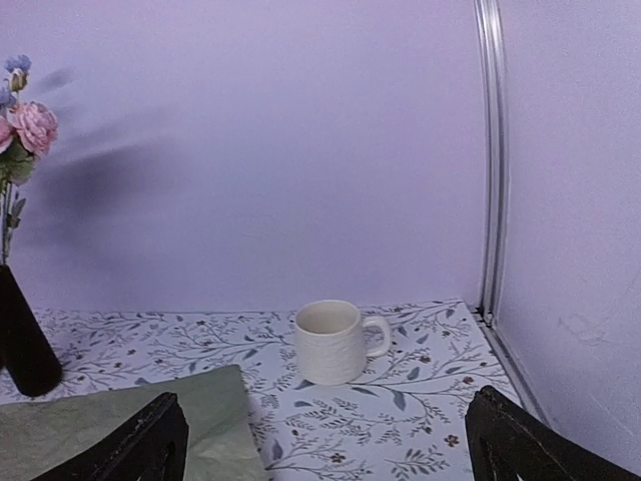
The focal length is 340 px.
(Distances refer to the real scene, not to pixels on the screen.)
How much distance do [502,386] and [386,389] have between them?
156mm

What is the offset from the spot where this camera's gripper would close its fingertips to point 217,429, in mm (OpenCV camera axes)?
(-123, 169, 248)

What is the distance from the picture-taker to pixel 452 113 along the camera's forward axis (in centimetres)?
49.6

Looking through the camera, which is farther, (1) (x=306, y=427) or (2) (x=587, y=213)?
(1) (x=306, y=427)

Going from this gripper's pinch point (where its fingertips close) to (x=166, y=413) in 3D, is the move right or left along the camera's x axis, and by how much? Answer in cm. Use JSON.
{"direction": "left", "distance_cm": 4.7}

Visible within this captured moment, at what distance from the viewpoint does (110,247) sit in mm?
614

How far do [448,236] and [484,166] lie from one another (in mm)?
136

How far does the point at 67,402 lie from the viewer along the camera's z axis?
1.260 ft

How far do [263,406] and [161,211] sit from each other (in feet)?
1.280

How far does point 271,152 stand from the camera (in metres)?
0.539

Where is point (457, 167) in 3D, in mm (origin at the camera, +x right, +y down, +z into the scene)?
(222, -117, 524)

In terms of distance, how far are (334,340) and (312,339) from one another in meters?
0.026

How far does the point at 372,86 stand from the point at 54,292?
2.811 ft

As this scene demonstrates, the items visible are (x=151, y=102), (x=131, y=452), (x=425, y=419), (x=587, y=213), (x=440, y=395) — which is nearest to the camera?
(x=131, y=452)

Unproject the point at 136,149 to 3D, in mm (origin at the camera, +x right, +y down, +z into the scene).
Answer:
(-339, -162, 546)

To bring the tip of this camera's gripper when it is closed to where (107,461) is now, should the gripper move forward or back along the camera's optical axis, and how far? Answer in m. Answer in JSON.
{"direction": "back", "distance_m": 0.039}

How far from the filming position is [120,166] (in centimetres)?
55.7

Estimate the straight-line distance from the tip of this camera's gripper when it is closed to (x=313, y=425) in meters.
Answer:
0.322

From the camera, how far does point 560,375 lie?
1.143 feet

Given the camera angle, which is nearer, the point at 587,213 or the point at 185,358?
the point at 587,213

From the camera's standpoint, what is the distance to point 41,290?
672 millimetres

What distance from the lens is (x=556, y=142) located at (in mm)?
342

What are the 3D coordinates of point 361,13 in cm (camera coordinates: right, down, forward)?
(6.1, -35.4, 45.5)

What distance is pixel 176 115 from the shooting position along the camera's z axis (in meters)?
0.524

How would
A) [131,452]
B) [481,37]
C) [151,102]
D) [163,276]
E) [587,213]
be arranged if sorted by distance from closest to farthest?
[131,452] < [587,213] < [481,37] < [151,102] < [163,276]

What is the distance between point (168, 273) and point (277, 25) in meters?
0.494

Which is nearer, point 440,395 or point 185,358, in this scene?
point 440,395
